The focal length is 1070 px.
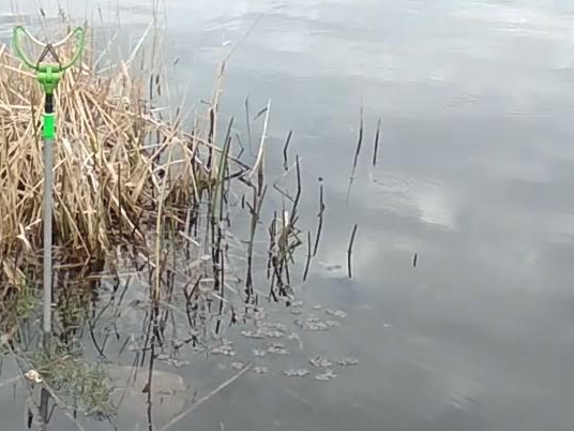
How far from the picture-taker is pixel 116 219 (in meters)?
5.15

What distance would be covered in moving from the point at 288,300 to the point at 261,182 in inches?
42.1

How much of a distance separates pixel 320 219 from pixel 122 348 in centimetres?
171

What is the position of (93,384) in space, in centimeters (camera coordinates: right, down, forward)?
(-74, 65, 404)

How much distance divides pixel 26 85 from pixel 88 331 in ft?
4.58

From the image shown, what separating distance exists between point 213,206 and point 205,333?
1.17 m

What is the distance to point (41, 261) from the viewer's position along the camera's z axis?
4.80m

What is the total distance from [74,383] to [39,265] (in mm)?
907

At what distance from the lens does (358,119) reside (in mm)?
7310

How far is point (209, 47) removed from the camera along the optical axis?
8246 mm

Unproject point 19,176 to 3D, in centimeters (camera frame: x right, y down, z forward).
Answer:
(-122, -18, 480)

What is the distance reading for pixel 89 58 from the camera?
5.48 meters

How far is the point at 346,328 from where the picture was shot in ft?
15.3

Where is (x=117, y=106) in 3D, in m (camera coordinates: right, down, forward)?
(-0.84, -0.54, 5.23)

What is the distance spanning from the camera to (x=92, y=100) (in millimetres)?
5126

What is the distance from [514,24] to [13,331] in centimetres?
645

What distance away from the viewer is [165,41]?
8030mm

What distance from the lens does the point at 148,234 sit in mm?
5221
